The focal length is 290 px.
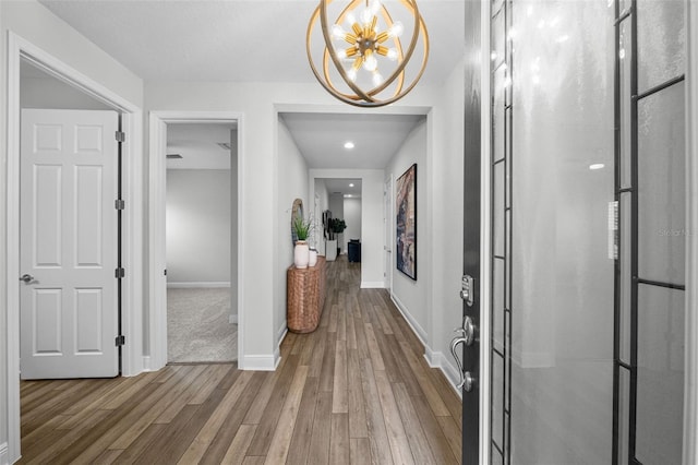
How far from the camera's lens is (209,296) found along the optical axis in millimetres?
5617

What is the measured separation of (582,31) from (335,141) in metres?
3.90

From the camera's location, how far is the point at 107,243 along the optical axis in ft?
8.25

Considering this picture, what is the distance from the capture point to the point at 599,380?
513 millimetres

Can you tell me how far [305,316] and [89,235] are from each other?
225cm

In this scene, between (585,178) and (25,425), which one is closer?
(585,178)

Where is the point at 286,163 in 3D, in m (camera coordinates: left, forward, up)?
(0.80, 3.68, 0.88)

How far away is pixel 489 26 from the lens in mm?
799

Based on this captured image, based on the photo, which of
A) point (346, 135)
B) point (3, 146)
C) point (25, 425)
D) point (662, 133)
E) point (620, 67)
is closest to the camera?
point (662, 133)

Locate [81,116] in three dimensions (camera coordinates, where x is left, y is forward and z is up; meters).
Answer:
(2.28, 2.47, 0.99)

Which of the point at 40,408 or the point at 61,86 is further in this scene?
the point at 61,86

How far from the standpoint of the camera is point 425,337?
3062mm

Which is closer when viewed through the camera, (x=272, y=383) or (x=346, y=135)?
(x=272, y=383)

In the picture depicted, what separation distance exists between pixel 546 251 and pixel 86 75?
3053 millimetres

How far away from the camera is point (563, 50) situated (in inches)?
24.1

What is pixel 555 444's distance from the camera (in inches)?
24.2

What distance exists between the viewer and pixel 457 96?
7.97 ft

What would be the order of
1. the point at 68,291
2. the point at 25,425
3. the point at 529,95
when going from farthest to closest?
the point at 68,291 > the point at 25,425 > the point at 529,95

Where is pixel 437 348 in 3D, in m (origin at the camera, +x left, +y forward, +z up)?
(-0.85, 2.77, -1.11)

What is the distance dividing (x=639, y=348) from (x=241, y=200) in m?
2.74

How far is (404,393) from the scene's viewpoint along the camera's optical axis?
2283 mm

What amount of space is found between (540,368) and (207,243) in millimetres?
6795

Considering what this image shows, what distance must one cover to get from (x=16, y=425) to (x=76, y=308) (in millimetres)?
1021
